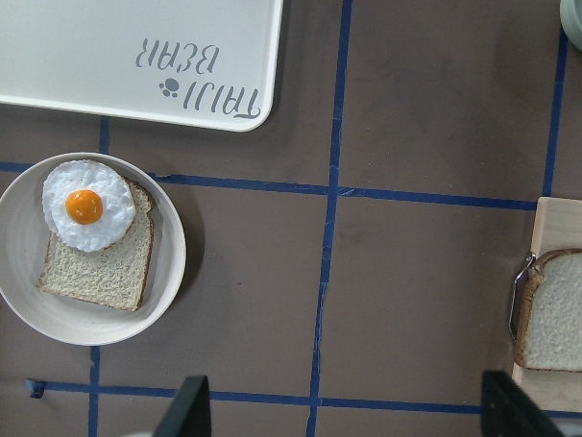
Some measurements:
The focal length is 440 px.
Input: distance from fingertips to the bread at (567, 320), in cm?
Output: 41.6
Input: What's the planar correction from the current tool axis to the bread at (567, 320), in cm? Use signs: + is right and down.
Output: [26.5, 7.7]
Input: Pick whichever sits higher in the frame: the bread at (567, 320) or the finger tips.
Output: the bread at (567, 320)
